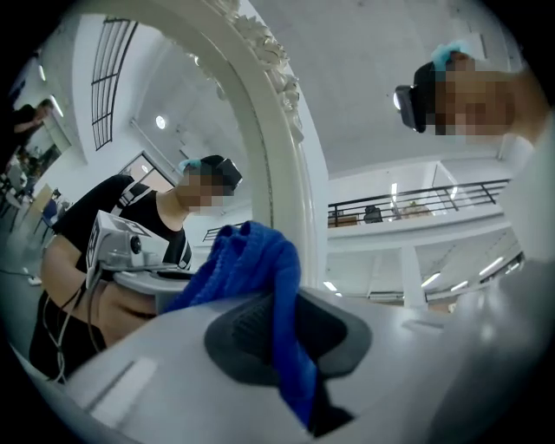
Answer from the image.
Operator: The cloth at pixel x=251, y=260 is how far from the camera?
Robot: 4 in or so.
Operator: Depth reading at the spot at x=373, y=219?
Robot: It's about 97 in away.
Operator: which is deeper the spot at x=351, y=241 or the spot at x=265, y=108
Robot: The spot at x=351, y=241, by depth.
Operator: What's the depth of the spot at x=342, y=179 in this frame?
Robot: The depth is 153 in.
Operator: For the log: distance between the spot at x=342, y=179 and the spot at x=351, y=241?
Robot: Around 98 in, point to point.
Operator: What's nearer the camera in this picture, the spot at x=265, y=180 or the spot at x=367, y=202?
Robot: The spot at x=265, y=180.
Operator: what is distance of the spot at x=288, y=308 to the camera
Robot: I'd say 3 in.
